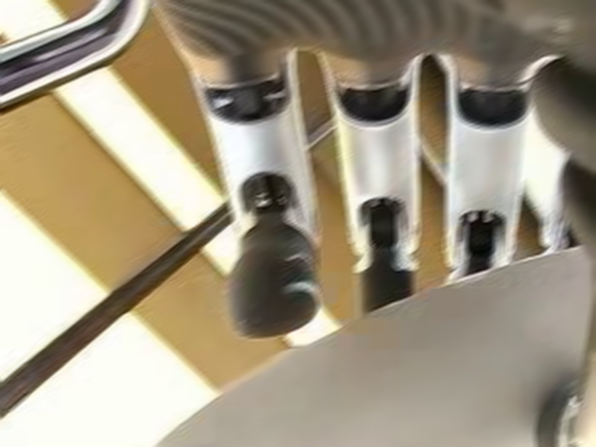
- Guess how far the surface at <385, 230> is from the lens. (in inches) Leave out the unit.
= 5.3
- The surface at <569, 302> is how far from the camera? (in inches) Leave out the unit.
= 4.4
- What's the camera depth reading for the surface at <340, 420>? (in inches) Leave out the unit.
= 4.4
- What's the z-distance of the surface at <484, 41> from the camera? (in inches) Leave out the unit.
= 2.9
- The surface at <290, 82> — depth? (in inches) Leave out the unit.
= 4.6
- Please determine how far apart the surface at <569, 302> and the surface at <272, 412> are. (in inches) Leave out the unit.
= 2.4
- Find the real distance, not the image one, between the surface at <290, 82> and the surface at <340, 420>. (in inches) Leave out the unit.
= 2.4
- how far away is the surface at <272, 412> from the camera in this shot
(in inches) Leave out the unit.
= 4.4
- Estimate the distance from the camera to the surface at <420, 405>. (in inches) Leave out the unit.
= 4.4
